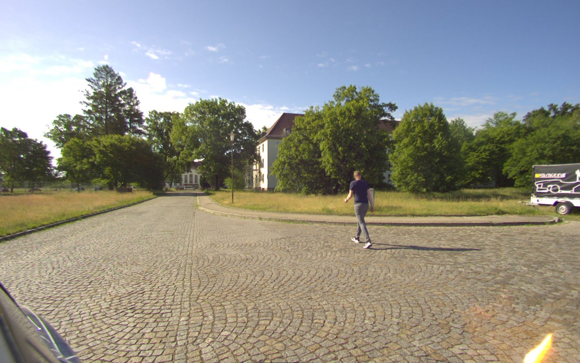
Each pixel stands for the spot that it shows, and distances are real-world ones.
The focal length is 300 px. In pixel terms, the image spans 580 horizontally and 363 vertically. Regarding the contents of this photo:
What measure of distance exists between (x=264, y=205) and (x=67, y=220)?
32.1ft

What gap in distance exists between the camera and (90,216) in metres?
16.6

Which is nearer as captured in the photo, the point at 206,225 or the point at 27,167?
the point at 206,225

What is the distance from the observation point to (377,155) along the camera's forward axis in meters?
30.0

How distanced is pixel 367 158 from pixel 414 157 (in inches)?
550

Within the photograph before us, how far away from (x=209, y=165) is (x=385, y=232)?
46.5 metres

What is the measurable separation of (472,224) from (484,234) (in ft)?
10.1

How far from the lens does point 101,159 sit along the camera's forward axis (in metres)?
52.7

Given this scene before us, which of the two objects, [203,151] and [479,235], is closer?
[479,235]

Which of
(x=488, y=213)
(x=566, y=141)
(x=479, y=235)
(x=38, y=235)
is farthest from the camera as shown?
(x=566, y=141)

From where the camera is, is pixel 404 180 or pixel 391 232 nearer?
pixel 391 232

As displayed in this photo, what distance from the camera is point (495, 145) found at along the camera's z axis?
56242 millimetres

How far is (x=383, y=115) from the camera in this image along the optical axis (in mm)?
35820

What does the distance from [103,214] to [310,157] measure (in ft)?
72.1

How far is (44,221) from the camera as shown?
12.4 meters

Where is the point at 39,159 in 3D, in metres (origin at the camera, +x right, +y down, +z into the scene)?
(-42.95, -3.47, 52.65)

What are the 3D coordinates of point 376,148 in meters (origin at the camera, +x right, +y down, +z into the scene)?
(9.66, -3.27, 31.94)

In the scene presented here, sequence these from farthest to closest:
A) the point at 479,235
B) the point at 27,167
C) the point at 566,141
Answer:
the point at 27,167, the point at 566,141, the point at 479,235

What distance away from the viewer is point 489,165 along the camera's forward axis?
56.2m

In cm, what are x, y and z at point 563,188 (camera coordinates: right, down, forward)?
(1305, 35, 1413)

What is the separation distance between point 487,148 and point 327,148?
43.6 m

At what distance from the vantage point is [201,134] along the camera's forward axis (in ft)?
189

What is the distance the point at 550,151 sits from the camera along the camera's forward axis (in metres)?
38.8
